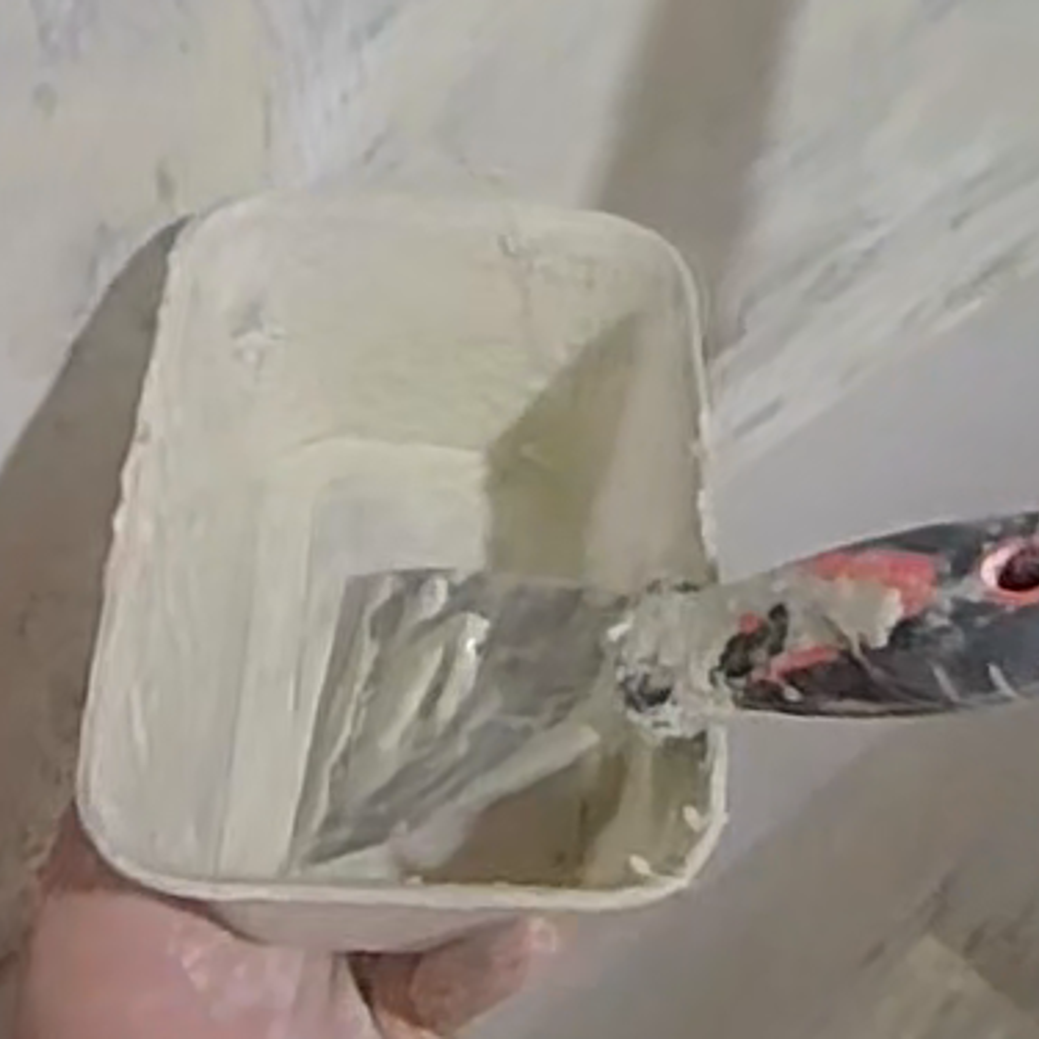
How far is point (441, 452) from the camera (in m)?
0.338
